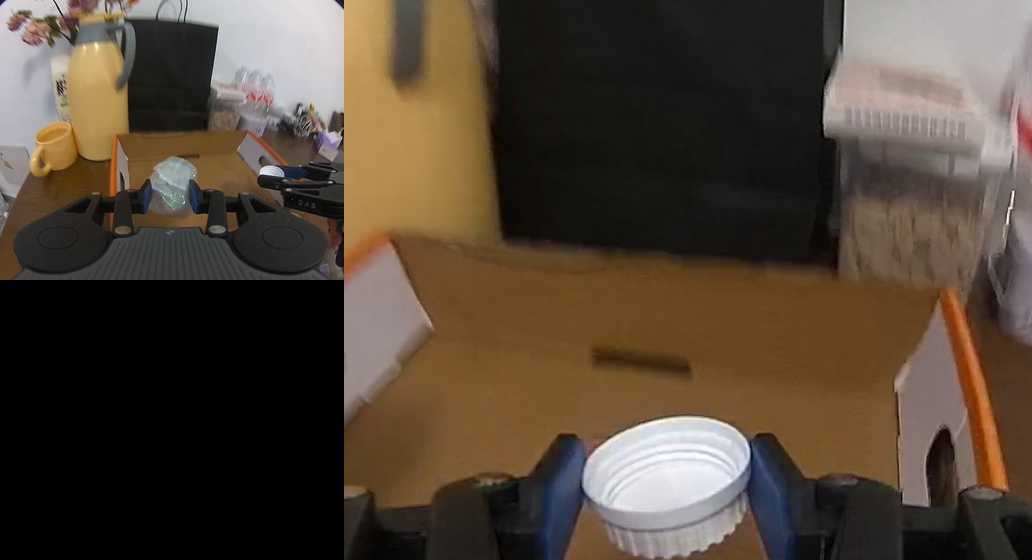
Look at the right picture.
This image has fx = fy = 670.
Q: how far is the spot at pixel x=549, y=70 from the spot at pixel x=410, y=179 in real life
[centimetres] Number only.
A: 14.7
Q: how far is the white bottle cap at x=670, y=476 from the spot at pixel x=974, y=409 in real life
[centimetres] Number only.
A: 16.1
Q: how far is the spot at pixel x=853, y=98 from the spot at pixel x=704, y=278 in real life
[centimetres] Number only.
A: 13.9
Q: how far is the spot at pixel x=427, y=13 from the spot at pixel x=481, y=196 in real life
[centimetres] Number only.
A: 14.9
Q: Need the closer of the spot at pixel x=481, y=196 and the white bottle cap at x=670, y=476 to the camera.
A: white bottle cap at x=670, y=476
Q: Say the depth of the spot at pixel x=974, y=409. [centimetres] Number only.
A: 24.5
